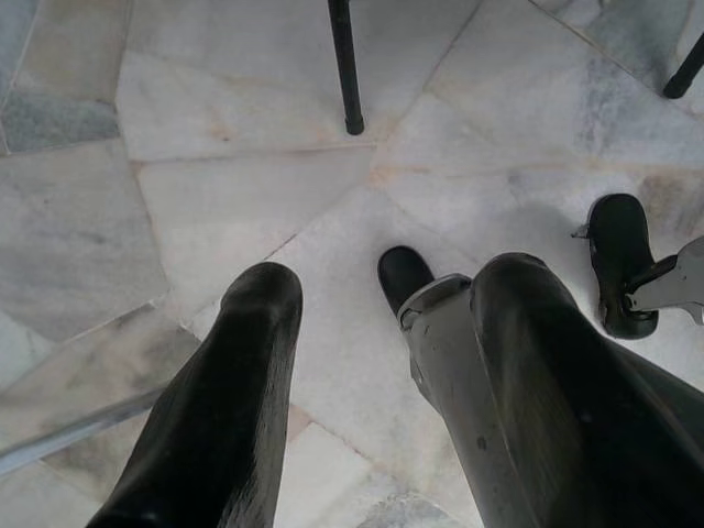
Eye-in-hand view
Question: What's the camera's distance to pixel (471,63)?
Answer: 57.2 cm

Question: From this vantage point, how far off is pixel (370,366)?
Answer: 60.2 cm

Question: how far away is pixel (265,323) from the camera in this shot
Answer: 7.4 cm

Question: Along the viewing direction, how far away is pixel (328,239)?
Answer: 59.7 cm

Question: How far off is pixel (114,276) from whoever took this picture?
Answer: 61.5 cm

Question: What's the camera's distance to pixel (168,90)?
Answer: 59.5 cm

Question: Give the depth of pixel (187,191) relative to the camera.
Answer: 60.2 cm

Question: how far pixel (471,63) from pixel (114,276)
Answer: 57.5 cm

